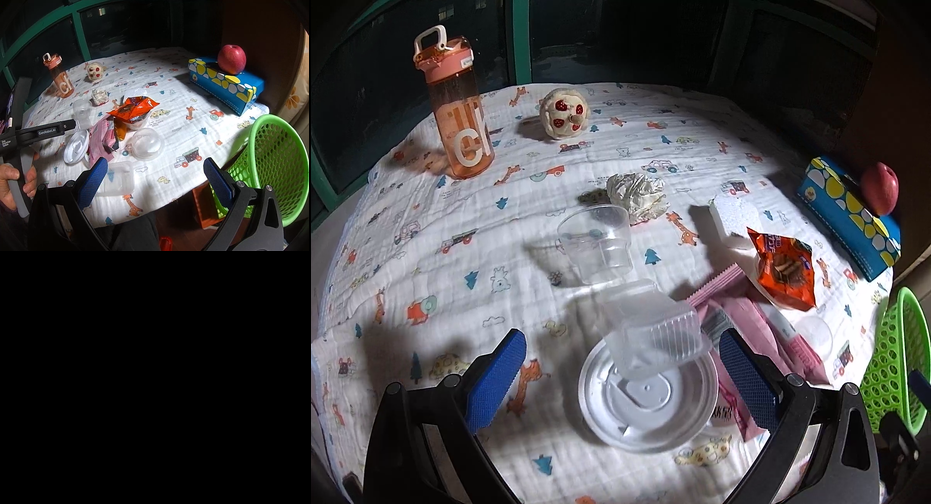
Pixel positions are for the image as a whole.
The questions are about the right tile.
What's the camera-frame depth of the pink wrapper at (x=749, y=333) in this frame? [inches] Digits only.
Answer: 5.7
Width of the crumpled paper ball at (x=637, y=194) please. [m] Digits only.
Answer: 0.055
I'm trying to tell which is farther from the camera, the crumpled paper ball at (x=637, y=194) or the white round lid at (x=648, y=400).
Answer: crumpled paper ball
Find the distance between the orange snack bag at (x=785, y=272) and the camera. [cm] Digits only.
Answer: 17.0
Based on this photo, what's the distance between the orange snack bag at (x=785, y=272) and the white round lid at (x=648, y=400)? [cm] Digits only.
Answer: 15.3
